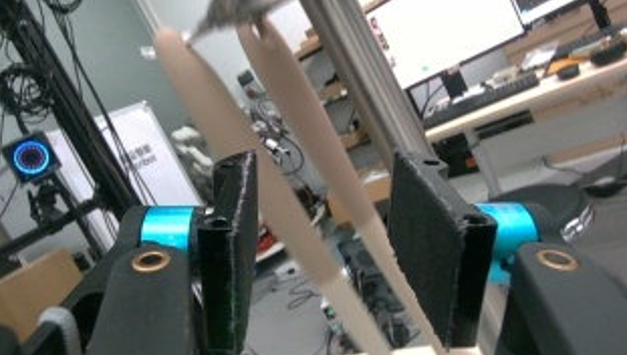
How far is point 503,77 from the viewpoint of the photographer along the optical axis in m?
1.784

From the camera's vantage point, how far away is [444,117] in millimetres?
1655

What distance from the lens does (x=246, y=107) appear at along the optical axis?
355.8 centimetres

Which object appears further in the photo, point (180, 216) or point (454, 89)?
point (454, 89)

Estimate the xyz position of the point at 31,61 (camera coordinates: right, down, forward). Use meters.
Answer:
(-0.917, -0.376, 1.342)

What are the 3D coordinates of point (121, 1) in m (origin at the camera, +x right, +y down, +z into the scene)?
(-1.631, -1.502, 3.577)

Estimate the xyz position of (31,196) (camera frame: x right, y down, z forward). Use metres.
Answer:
(-0.904, 0.062, 1.331)

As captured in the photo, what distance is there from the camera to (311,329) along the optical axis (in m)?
2.043

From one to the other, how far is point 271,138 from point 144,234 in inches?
130.47

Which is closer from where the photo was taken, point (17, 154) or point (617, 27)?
point (17, 154)

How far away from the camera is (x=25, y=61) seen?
1.341m

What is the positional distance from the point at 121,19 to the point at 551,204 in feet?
11.573

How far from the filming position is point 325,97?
3.295 metres

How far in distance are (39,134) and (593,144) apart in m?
2.402

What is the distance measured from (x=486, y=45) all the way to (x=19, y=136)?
5.497ft

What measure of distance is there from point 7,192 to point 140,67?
1.560m

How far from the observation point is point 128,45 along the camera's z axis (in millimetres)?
3492

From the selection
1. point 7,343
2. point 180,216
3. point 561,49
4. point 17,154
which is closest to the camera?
point 7,343

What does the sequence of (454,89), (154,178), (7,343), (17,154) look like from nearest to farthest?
(7,343)
(17,154)
(454,89)
(154,178)

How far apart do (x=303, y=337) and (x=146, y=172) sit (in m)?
1.237

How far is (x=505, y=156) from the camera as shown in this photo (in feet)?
6.320

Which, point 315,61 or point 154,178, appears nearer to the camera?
point 154,178

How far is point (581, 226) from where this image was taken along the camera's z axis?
1080 millimetres
